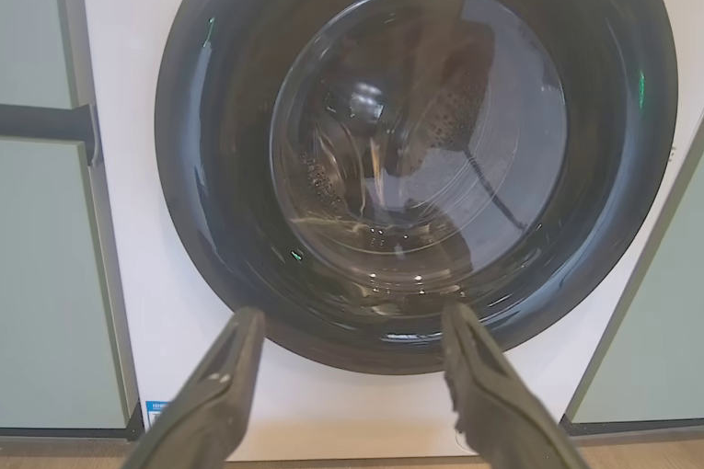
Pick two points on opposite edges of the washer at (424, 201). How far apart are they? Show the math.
Actual size ≈ 53.5 cm
Opposite edges: (111, 201), (661, 201)
Size in the image = 661 - 111 = 550 px
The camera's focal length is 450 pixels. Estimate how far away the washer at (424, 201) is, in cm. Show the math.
Distance from the camera = focal length × actual size / size in the image = 450 × 53.5 / 550 = 43.8 cm
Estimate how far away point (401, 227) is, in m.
0.500
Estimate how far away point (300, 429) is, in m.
0.601
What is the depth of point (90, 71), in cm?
36.6
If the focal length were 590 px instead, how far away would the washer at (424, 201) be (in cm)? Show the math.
Distance from the camera = focal length × actual size / size in the image = 590 × 53.5 / 550 = 57.4 cm
